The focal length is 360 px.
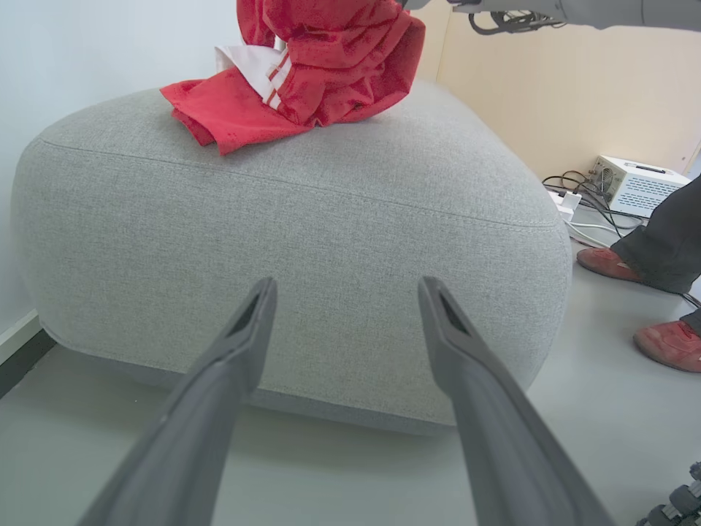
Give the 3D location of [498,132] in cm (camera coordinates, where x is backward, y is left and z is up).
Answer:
(-136.2, -55.9, 49.2)

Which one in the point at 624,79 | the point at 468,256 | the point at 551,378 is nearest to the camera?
the point at 468,256

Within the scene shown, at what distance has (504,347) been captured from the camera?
0.30 metres

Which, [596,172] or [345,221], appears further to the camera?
[596,172]

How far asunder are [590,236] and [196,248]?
117.9 centimetres

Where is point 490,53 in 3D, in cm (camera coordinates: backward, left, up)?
(-124.4, -48.3, 72.3)

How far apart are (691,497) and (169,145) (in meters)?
0.56

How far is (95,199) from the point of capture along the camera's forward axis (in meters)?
0.28

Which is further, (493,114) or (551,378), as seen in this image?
(493,114)

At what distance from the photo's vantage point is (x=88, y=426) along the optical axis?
1.205 ft

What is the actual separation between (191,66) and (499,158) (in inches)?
26.02

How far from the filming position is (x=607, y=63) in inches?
48.56

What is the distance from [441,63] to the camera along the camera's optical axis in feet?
4.17

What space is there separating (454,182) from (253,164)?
170mm

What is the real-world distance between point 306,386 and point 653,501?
46.0 centimetres

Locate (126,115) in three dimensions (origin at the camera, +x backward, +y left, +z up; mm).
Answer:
(-315, 202, 133)

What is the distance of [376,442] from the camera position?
0.40 meters

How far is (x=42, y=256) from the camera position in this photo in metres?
0.30

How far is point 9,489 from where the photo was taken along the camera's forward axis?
0.30 m

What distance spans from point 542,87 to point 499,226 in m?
1.29

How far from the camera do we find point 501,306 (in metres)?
0.29

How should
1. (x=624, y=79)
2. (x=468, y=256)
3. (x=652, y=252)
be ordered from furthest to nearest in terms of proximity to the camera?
(x=624, y=79)
(x=652, y=252)
(x=468, y=256)
